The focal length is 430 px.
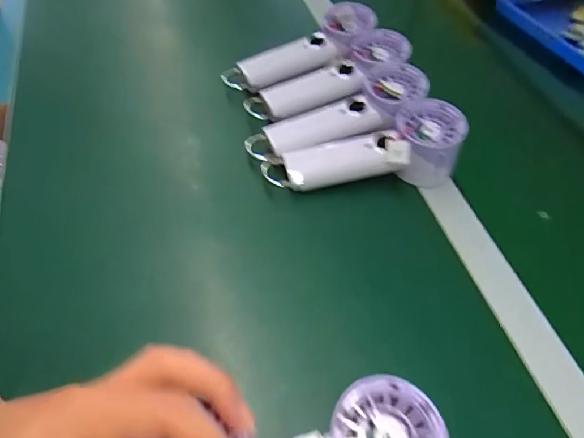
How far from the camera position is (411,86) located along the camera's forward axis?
416mm

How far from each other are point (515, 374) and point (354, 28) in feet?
1.296

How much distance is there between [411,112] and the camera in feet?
1.345

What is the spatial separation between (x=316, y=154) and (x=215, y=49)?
1119mm

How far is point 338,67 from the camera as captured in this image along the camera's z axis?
47.5 centimetres

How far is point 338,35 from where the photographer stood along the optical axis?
46.2 centimetres

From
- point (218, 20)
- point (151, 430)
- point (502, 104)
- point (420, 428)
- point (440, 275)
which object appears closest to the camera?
point (151, 430)

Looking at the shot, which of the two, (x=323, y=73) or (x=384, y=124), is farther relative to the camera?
(x=323, y=73)

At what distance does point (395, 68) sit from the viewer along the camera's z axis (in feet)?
1.413

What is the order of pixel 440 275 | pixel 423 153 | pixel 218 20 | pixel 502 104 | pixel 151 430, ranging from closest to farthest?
1. pixel 151 430
2. pixel 423 153
3. pixel 440 275
4. pixel 502 104
5. pixel 218 20

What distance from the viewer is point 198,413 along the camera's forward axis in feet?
0.591

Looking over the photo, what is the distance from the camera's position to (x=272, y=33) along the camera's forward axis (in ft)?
3.329

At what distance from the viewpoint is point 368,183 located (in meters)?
0.424

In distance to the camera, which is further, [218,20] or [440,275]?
[218,20]

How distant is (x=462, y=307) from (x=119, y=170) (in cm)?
215.6

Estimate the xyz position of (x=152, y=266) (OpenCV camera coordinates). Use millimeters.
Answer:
(-404, 137, 1236)

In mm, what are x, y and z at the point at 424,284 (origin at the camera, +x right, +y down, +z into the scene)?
(149, 73, 480)

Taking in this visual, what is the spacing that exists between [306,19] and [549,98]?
1.469ft

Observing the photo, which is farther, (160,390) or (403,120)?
(403,120)

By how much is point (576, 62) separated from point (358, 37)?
0.268m

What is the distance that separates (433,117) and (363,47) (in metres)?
0.123

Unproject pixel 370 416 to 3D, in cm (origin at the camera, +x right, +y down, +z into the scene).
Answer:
(4.8, 11.9, 25.7)

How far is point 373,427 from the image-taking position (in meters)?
0.254
